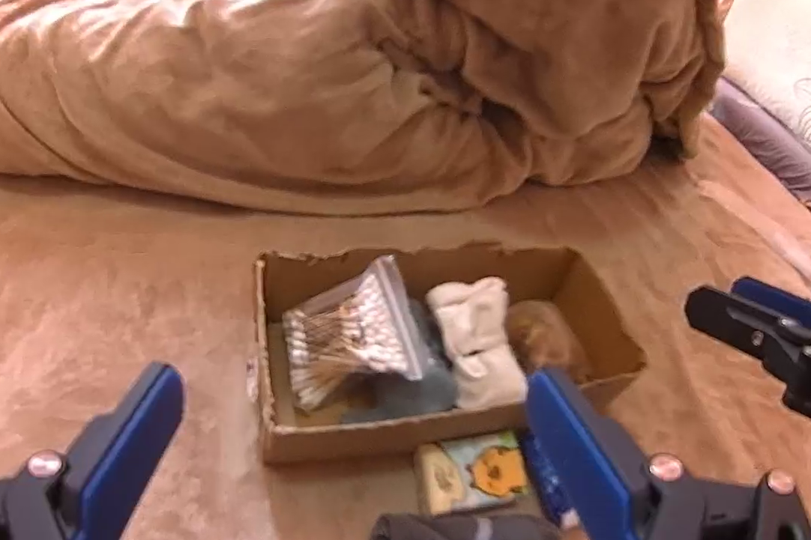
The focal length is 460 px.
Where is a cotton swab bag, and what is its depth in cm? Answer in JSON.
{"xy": [346, 348], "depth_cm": 26.7}
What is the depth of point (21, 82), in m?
0.367
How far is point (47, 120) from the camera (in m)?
0.379
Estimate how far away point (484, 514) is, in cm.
24.4
